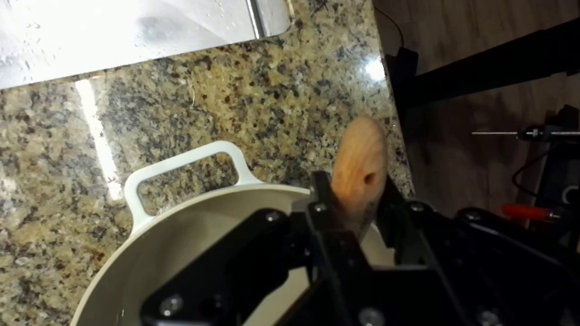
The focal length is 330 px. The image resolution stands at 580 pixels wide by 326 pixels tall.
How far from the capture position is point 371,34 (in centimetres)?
34.8

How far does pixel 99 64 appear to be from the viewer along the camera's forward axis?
1.447ft

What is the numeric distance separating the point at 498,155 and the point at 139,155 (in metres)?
1.483

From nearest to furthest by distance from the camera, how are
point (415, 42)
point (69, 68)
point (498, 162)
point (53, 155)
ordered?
point (53, 155)
point (69, 68)
point (415, 42)
point (498, 162)

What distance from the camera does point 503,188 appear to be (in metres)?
1.404

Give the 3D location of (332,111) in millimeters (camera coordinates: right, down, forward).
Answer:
(42, -54, 344)

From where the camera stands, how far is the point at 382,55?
0.353 meters

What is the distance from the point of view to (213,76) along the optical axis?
0.317 m

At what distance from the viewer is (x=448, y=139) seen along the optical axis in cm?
134.8

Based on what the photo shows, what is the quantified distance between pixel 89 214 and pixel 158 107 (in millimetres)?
116

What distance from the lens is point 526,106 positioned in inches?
55.88

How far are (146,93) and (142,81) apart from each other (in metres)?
0.011

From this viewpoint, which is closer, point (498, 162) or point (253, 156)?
point (253, 156)

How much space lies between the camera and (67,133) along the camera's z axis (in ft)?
0.964

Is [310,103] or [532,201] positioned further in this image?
[532,201]

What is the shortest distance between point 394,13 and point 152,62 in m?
1.212

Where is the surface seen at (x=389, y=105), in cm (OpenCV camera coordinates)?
(10.4, -6.3, 35.7)

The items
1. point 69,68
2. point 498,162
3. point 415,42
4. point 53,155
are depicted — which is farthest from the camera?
point 498,162

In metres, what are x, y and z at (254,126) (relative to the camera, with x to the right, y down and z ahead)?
(-0.037, -0.037, 0.328)

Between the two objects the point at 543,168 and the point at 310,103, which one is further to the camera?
the point at 543,168

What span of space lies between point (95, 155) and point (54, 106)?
0.175 feet

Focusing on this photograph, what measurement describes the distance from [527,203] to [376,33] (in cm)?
146.8

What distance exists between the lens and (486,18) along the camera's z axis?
136.0 cm
